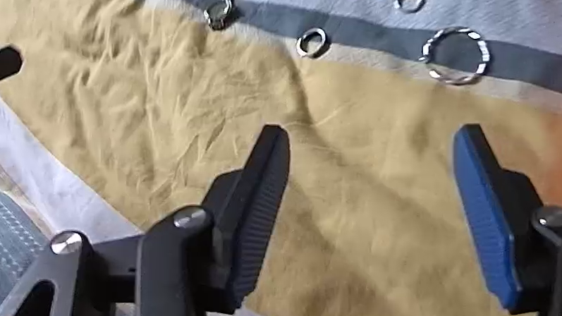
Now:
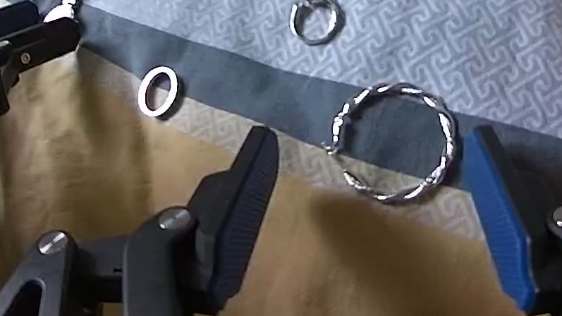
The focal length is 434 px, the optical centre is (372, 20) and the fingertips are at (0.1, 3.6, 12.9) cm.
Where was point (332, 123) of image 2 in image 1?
[422, 48]
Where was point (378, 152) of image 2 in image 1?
[449, 60]
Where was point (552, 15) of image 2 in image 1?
out of view
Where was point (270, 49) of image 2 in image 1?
[383, 16]
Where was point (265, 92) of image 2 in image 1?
[381, 38]
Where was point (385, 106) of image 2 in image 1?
[451, 38]
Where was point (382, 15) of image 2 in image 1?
out of view
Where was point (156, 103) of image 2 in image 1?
[309, 48]
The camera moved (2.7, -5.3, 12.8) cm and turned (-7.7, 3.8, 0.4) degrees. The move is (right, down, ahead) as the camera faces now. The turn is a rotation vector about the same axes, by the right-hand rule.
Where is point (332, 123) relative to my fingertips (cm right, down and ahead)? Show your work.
Match in image 1: (422, 48)
Lens distortion: small
Corrected for the turn = (422, 48) rotated by (7.7, -3.8, -0.4) degrees = (393, -11)
Parallax in y = -11 - 123 = -134 px
Pixels from centre = -11 - 20 = -31 px
Depth = (focal length * move down - pixels from centre * move ahead) / parallax = (434 * (-5.3) - (-31) * 12.8) / (-134) = (-2300.2 - (-396.8)) / (-134) = -1903.4 / (-134) = 14.2 cm
Right of the camera = (x - centre x) * depth / focal length = (332 - 372) * 14.2 / 434 = -1.3 cm
Down from the camera = (y - centre y) * depth / focal length = (123 - 20) * 14.2 / 434 = 3.4 cm
Offset = (right, down, depth) - fingertips = (-1.3, 3.4, 14.2) - (0.1, 3.6, 12.9) = (-1.4, -0.2, 1.3) cm
Is that point where the fingertips would close? maybe
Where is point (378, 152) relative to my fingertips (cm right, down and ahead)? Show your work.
Match in image 1: (449, 60)
Lens distortion: small
Corrected for the turn = (449, 60) rotated by (7.7, -3.8, -0.4) degrees = (419, 1)
Parallax in y = 1 - 152 = -151 px
Pixels from centre = 1 - 20 = -19 px
Depth = (focal length * move down - pixels from centre * move ahead) / parallax = (434 * (-5.3) - (-19) * 12.8) / (-151) = (-2300.2 - (-243.2)) / (-151) = -2057 / (-151) = 13.6 cm
Right of the camera: about 0.2 cm
Down from the camera: about 4.3 cm
Offset = (right, down, depth) - fingertips = (0.2, 4.3, 13.6) - (0.1, 3.6, 12.9) = (0.1, 0.7, 0.7) cm
Is that point where the fingertips would close? yes
